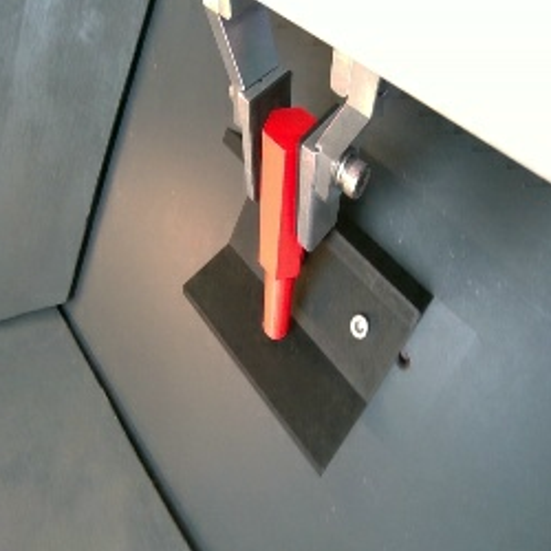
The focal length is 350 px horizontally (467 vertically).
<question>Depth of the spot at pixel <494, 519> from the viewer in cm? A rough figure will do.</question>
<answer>17</answer>
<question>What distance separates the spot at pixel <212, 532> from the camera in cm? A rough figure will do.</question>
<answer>27</answer>
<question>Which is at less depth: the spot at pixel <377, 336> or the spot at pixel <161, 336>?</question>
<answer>spot at pixel <377, 336></answer>
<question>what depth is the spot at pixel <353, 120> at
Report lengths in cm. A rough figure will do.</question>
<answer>10</answer>
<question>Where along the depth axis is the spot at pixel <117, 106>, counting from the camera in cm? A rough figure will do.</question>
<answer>29</answer>
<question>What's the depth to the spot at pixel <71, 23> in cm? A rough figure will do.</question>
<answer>27</answer>
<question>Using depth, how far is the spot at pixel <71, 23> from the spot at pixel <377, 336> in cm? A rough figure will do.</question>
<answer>29</answer>
